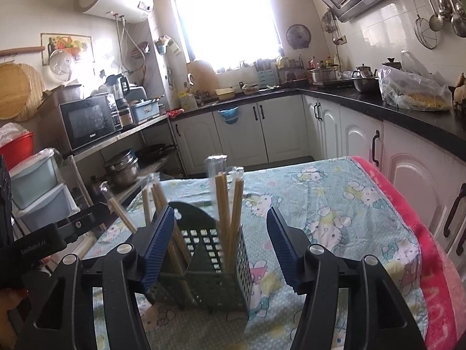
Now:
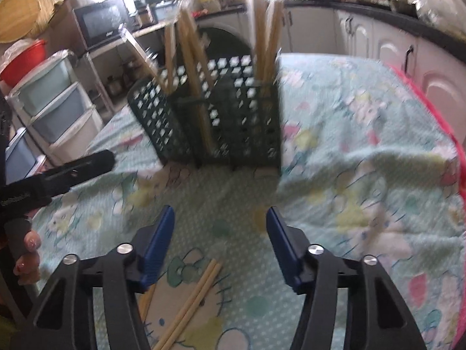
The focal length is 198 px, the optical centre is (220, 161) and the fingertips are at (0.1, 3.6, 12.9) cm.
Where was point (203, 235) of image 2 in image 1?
out of view
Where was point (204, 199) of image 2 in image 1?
[189, 336]
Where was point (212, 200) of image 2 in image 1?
[195, 338]
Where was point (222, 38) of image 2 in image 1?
[191, 212]
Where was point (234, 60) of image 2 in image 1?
[203, 231]
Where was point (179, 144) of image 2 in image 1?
[164, 291]
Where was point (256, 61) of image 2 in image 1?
[221, 235]
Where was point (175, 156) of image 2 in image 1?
[161, 299]
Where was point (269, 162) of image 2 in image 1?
[238, 308]
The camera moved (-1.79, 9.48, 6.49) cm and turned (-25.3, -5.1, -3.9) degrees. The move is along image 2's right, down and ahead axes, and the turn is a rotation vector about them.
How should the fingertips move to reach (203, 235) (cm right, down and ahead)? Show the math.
Same point in image 1: out of view, so can't triangulate
Depth by eye ≈ 18.7 cm
Right of the camera ≈ -1.6 cm
Down from the camera ≈ 7.3 cm
From the fingertips = (right, down, depth) - fingertips = (-1.6, 7.3, 18.7) - (0.1, 3.6, 12.9) = (-1.7, 3.7, 5.8) cm
If I closed now, would that point be between the fingertips? no
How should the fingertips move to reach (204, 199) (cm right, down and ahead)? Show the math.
Same point in image 1: (189, 336)
Lens distortion: too large to triangulate
Depth by eye ≈ 22.0 cm
Right of the camera = (x - centre x) · depth / focal length = (204 - 220) · 22.0 / 198 = -1.8 cm
Down from the camera = (y - centre y) · depth / focal length = (199 - 161) · 22.0 / 198 = 4.2 cm
From the fingertips = (right, down, depth) - fingertips = (-1.8, 4.2, 22.0) - (0.1, 3.6, 12.9) = (-1.9, 0.6, 9.1) cm
If I closed now, would that point be between the fingertips? no
